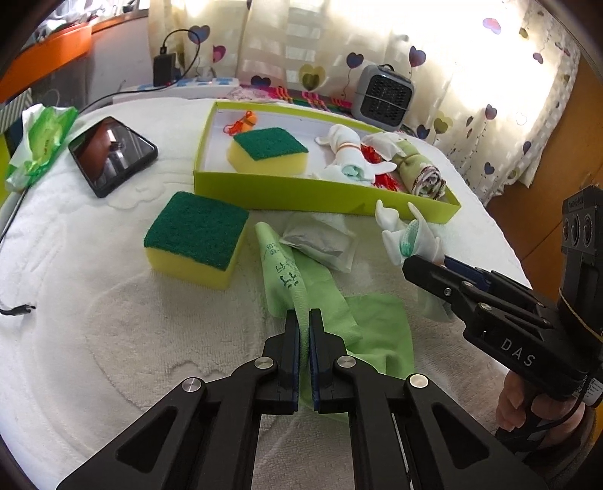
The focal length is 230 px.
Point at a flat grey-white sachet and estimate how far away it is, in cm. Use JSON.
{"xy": [320, 241], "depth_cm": 16.6}
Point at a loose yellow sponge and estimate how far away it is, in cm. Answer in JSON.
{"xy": [196, 241], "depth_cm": 11.9}
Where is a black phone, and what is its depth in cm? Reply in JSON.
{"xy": [113, 155], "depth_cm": 16.2}
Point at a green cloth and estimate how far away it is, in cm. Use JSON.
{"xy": [362, 320], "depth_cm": 14.7}
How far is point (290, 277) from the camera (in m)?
0.121
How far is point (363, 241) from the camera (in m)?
0.193
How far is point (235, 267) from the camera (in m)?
0.147
